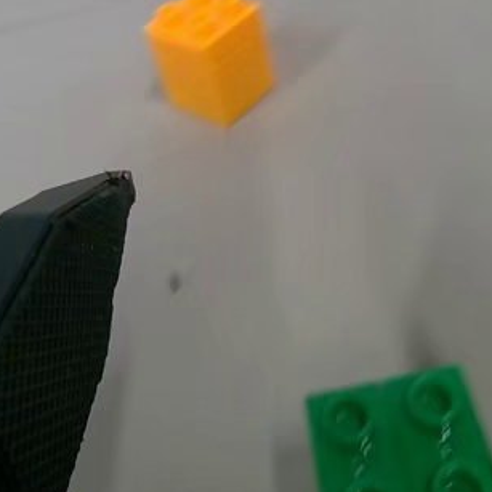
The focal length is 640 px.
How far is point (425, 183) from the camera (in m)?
0.193
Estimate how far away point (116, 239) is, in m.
0.095
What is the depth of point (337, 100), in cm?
23.3
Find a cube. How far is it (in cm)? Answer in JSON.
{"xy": [409, 452], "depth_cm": 10.5}
